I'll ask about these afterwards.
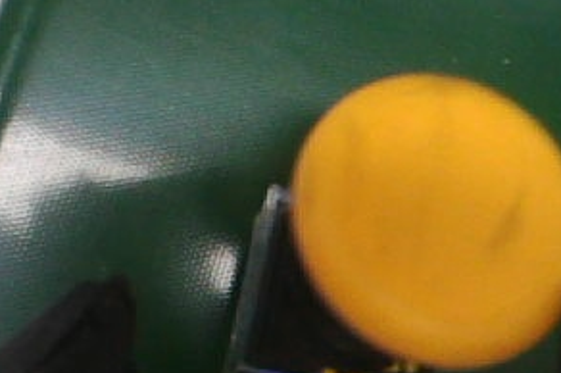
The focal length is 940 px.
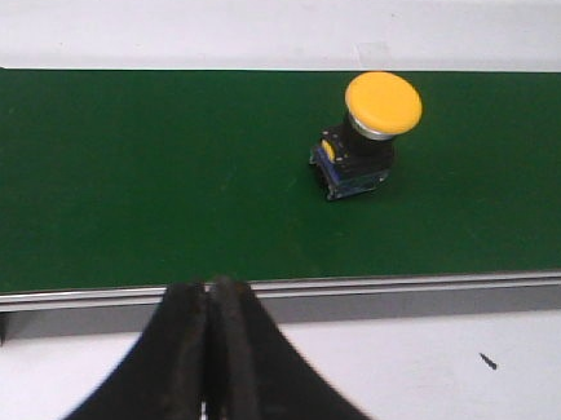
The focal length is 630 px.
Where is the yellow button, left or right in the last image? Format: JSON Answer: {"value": "right"}
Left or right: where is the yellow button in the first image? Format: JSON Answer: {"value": "right"}
